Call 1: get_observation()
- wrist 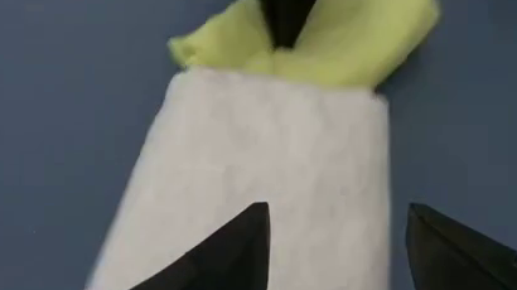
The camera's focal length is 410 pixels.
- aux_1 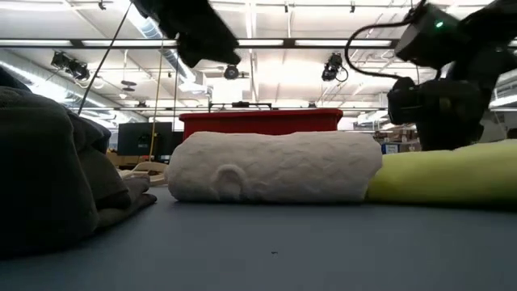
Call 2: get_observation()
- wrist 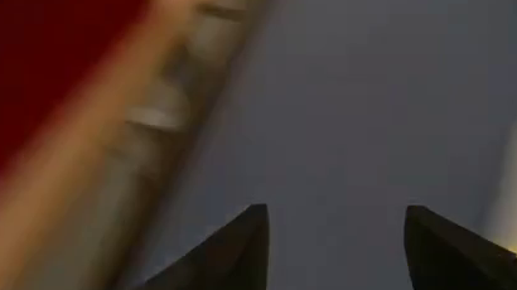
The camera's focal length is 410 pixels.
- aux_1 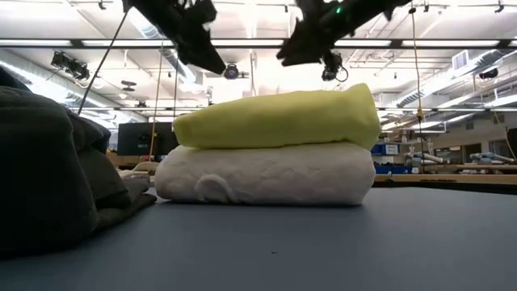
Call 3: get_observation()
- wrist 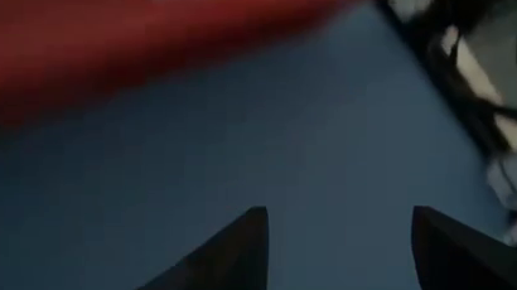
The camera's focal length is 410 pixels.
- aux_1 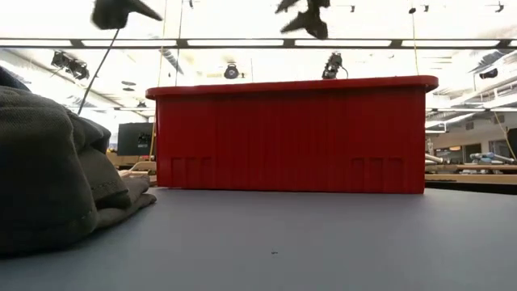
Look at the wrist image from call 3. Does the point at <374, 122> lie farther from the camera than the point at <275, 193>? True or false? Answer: true
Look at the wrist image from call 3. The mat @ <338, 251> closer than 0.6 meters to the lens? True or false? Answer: true
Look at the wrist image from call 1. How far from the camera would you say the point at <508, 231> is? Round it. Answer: It's 0.27 meters away.
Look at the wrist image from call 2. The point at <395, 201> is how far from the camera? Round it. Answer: I'd say 0.34 meters.
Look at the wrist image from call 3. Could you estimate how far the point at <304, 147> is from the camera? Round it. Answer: I'd say 0.49 meters.
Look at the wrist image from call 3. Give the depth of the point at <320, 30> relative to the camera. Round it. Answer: Looks like 0.57 meters.
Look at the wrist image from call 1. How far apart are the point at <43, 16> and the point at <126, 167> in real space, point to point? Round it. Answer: They're about 0.22 meters apart.
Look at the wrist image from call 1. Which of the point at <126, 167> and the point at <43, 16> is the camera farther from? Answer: My answer is the point at <43, 16>.
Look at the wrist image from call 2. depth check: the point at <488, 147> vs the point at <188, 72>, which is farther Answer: The point at <188, 72> is farther.
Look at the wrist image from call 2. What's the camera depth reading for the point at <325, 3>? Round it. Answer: 0.50 meters, roughly.
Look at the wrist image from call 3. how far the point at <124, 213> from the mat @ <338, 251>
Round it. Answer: I get 0.23 meters.
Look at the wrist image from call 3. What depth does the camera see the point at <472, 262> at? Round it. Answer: It's roughly 0.07 meters from the lens.
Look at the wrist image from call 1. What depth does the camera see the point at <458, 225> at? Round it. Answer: Approximately 0.09 meters.
